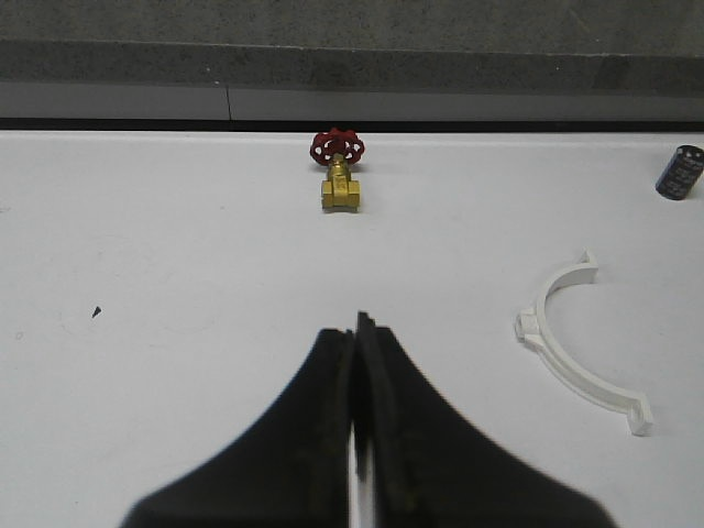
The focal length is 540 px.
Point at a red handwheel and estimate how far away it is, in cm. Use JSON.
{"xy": [336, 142], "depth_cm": 51.2}
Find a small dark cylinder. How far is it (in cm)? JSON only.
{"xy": [680, 175], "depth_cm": 51.2}
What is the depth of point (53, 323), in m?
0.396
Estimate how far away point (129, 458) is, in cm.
33.2
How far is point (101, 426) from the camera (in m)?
0.345
